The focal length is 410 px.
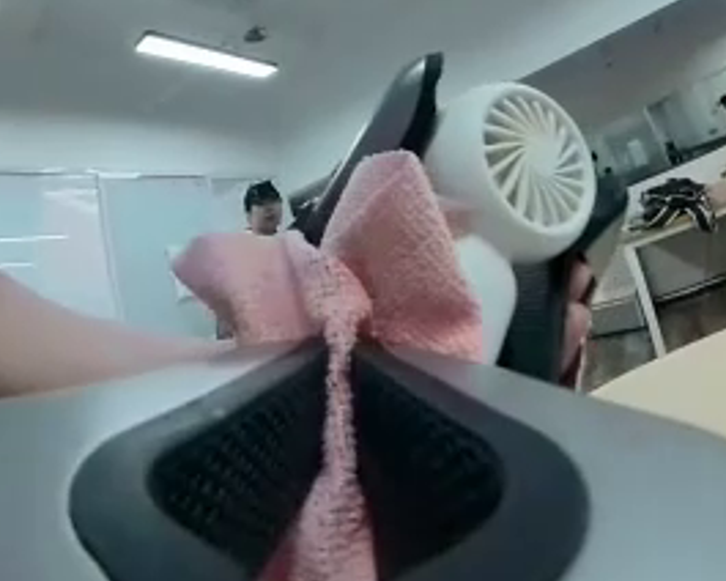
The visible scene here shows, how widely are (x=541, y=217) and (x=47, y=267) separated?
141.13 inches

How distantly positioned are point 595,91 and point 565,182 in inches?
202.13

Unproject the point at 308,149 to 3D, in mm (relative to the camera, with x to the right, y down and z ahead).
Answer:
(-620, -1547, 4402)

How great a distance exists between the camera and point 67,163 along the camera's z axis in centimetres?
292.3

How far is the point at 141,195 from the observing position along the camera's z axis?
3.326m

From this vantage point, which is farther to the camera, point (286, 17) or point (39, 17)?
point (286, 17)

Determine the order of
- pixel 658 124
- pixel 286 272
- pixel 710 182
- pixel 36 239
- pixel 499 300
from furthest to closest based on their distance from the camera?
pixel 658 124 → pixel 36 239 → pixel 710 182 → pixel 499 300 → pixel 286 272

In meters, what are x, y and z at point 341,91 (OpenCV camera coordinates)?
(-0.229, -2.058, 3.974)

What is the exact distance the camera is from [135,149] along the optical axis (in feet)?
11.096

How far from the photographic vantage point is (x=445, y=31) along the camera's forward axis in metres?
3.221

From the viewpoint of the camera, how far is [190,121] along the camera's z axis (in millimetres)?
3829

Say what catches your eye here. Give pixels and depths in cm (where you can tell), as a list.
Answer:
- fan [535,160]: 15.1 cm
- cloth [338,272]

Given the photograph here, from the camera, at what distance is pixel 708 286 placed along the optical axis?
8.864ft

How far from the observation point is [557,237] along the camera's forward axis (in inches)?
6.10

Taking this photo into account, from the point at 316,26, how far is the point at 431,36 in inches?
50.37

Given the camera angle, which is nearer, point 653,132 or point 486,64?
point 486,64

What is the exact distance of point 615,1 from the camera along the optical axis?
2430mm

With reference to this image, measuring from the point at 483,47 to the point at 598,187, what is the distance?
370.1 centimetres
